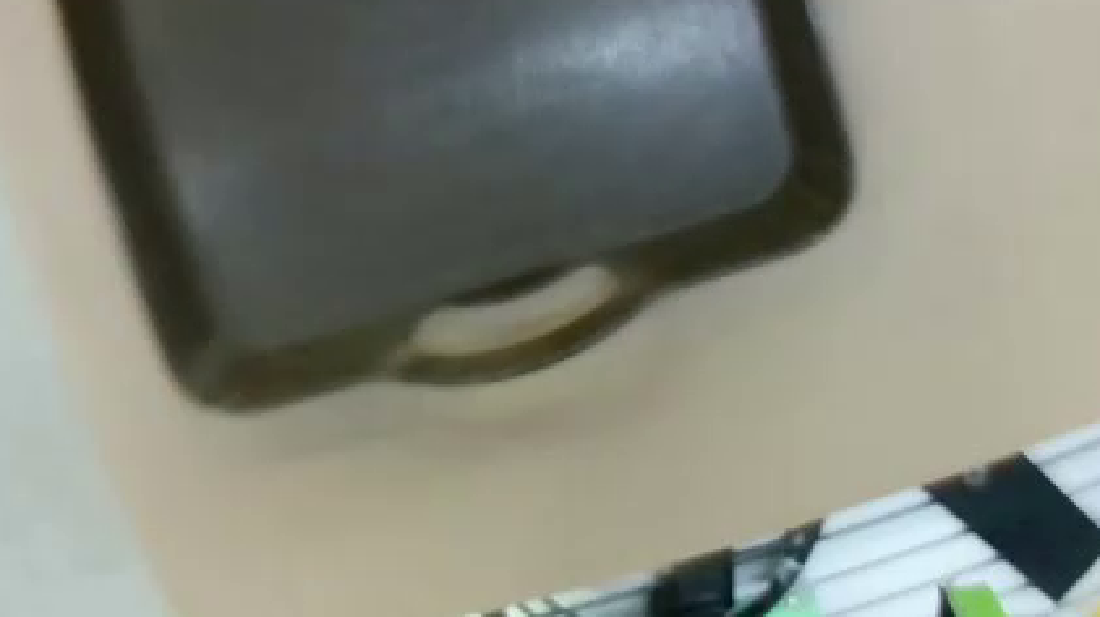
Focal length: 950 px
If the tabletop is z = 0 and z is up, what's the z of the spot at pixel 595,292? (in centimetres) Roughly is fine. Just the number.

0

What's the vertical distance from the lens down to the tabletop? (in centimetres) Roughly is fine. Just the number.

38

